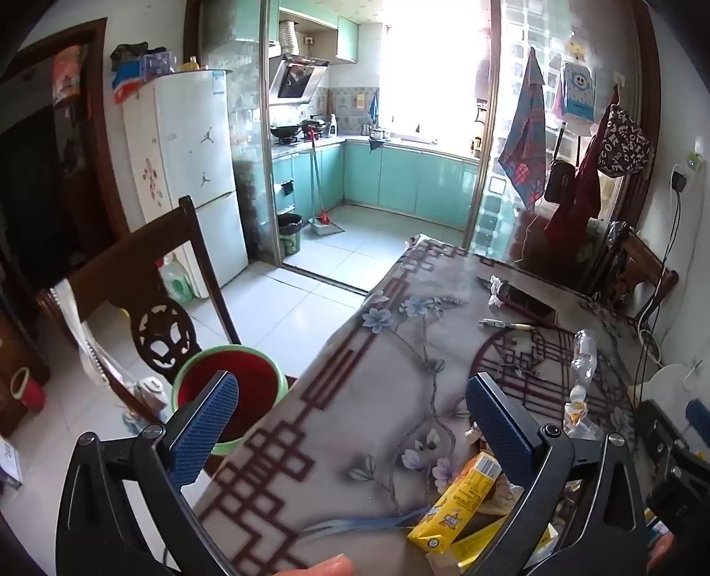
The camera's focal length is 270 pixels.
Which one is farther, camera-wise: the spot at (485, 223) or the spot at (412, 134)? Reply in plain English.
Between the spot at (412, 134) and the spot at (485, 223), the one that lies farther from the camera is the spot at (412, 134).
From the camera, how far is the spot at (441, 152)? Reply in plain English.
The distance between the lens and the spot at (441, 152) is 225.6 centimetres.
depth check: the spot at (502, 380) vs the spot at (576, 325), which is farther
Reply in plain English.
When the spot at (502, 380) and the spot at (576, 325) are compared by camera distance, the farther is the spot at (576, 325).
Let me check the distance from the spot at (441, 152) to the spot at (576, 325). Reply in plain English.
In the real scene, the spot at (441, 152) and the spot at (576, 325) are separated by 227.1 centimetres, point to point.
Measure the straight-line distance from the spot at (412, 134) to the spot at (226, 317). Reply in plain English.
The spot at (226, 317) lies at a distance from the spot at (412, 134) of about 279.1 centimetres.
What's the depth of the spot at (226, 317) in this frame? Reply in plain English.
The spot at (226, 317) lies at roughly 68.0 centimetres from the camera.
I need to know: is the spot at (302, 283) over 300 centimetres from the camera?
nope
